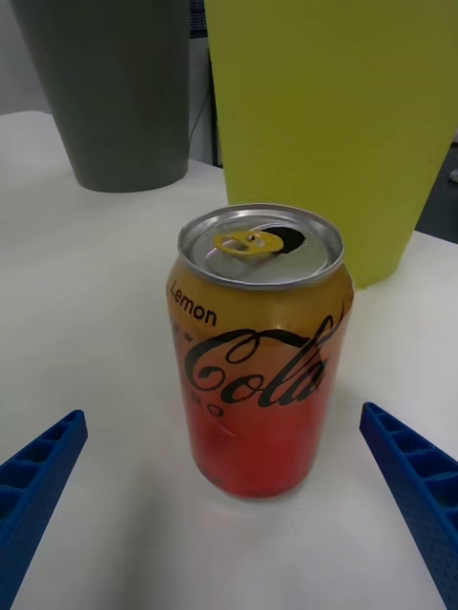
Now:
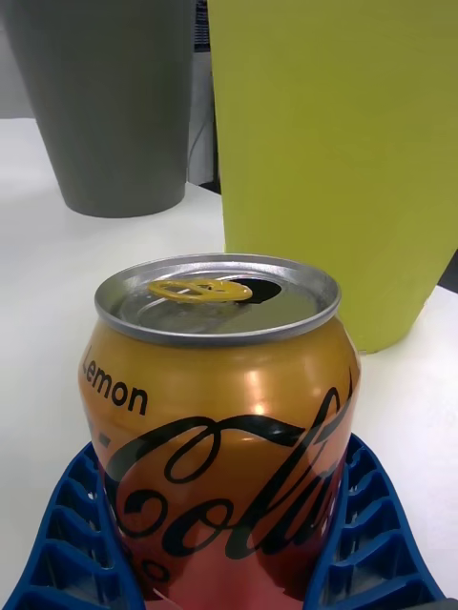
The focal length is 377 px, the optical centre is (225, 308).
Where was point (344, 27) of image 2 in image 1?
out of view
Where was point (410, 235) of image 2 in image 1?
[381, 172]
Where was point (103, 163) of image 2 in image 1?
[113, 141]
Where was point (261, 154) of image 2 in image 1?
[251, 110]
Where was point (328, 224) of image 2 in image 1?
[311, 166]
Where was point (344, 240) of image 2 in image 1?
[326, 180]
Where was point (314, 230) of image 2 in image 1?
[299, 173]
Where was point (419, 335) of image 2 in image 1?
[402, 272]
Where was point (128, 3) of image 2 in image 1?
out of view
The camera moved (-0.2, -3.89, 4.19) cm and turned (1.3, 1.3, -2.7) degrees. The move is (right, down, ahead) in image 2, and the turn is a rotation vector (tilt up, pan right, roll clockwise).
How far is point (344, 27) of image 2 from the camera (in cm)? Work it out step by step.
Match in image 1: out of view, so can't triangulate
Depth: about 14.7 cm
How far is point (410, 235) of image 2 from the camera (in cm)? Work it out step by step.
Match in image 1: (381, 172)
Lens distortion: small
Corrected for the turn = (381, 172) rotated by (-1.3, -1.3, 2.7) degrees = (376, 190)
Shift in y = 190 - 235 = -45 px
Pixels from centre = 190 - 308 = -118 px
Depth = (focal length * move down - pixels from centre * move ahead) / shift = (377 * (-3.89) - (-118) * 4.19) / (-45) = (-1466.53 - (-494.42)) / (-45) = -972.11 / (-45) = 21.6 cm
